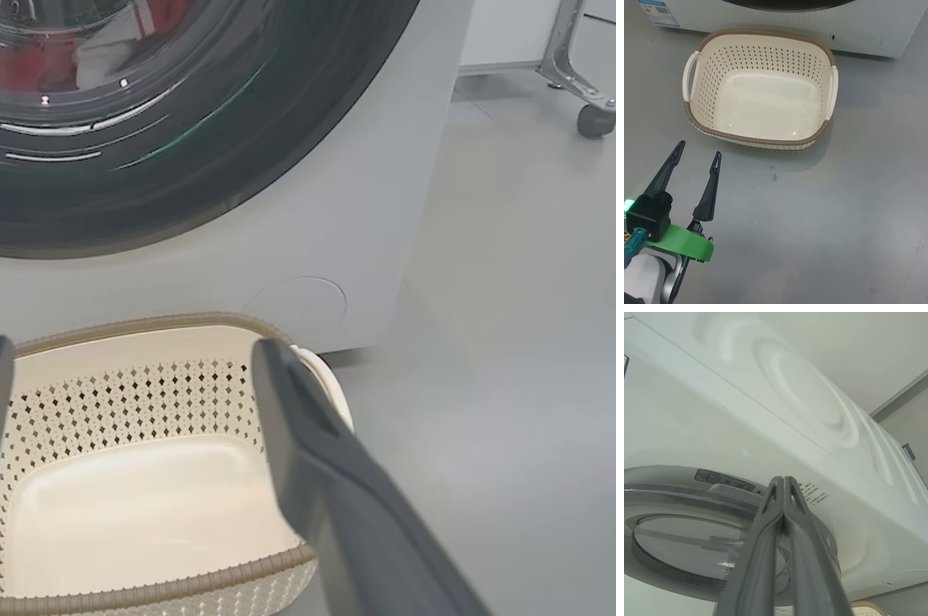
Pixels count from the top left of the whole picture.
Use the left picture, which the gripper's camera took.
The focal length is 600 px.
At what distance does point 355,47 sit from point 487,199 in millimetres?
635

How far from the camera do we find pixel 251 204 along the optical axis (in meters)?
0.48

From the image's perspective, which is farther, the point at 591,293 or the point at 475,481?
the point at 591,293

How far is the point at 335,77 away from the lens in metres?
0.39

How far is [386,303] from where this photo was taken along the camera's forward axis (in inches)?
24.56

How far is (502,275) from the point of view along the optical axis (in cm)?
83.6

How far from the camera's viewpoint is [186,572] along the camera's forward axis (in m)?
0.47

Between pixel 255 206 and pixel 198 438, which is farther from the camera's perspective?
pixel 198 438

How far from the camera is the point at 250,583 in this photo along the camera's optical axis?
1.169ft

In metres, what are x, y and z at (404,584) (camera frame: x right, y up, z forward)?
(0.009, -0.029, 0.067)

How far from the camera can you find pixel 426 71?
462 mm

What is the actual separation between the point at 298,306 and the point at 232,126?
22.5 centimetres

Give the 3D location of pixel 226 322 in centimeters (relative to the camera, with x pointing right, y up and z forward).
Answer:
(-6.8, -1.3, 50.3)

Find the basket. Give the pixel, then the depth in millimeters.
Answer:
(118, 488), 519 millimeters

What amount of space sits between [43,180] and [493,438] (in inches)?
18.75

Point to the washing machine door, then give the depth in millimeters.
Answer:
(19, 193), 362 millimeters

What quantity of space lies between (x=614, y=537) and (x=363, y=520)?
1.887 ft

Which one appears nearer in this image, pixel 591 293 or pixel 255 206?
pixel 255 206

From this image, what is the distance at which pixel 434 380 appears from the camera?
0.68 metres
